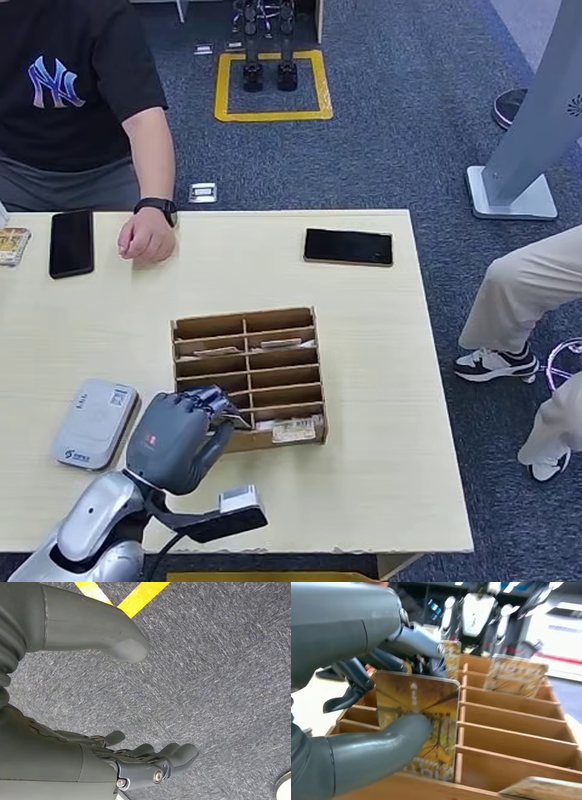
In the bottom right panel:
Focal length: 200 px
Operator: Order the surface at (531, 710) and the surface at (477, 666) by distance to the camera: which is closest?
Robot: Out of the surface at (531, 710) and the surface at (477, 666), closest to the camera is the surface at (531, 710).
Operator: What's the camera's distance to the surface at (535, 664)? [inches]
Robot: From the lens, the surface at (535, 664) is about 7.2 inches away.
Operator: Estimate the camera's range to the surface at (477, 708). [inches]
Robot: From the look of it, the surface at (477, 708) is 7.1 inches from the camera.
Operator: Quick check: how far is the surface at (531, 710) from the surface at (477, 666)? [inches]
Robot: The distance from the surface at (531, 710) to the surface at (477, 666) is 3.1 inches.
